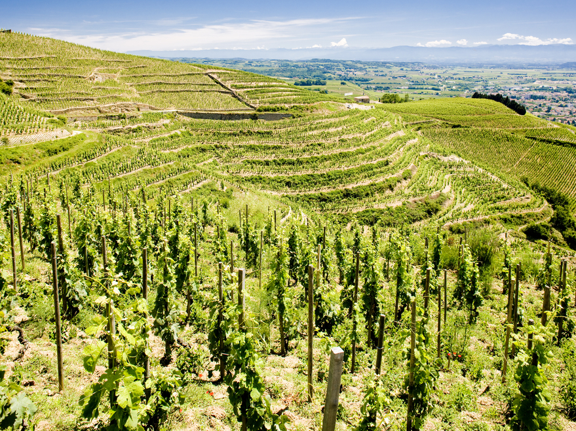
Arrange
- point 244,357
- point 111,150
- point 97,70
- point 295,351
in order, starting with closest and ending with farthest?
point 244,357 → point 295,351 → point 111,150 → point 97,70

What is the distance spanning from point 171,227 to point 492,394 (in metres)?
11.5

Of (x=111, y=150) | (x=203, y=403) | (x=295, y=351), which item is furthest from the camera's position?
(x=111, y=150)

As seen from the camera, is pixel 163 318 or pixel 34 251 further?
pixel 34 251

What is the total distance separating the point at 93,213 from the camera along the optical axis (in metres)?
12.9

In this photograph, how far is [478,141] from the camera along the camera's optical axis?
69.9 m

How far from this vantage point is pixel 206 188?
1147 inches

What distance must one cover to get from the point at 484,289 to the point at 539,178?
56314mm

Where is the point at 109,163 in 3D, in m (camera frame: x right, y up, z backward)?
(-15.86, 4.60, -30.52)

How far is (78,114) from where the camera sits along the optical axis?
45893mm

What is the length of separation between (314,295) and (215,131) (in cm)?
4217

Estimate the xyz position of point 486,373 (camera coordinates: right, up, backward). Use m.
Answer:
(5.24, -4.19, -9.14)

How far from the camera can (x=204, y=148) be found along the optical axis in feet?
140

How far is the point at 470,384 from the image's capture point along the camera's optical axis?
8335 mm

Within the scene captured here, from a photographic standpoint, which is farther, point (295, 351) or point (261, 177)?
point (261, 177)

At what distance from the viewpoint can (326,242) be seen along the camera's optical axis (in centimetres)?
1514

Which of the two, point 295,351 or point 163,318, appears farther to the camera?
point 295,351

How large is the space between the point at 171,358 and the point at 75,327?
2.78m

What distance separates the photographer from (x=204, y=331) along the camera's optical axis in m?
9.65

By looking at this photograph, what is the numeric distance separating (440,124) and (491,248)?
6590 centimetres

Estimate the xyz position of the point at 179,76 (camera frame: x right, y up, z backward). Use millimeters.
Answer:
(-21430, 27461, -67589)

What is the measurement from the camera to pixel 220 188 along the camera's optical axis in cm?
2984

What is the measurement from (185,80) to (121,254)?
63.5 m
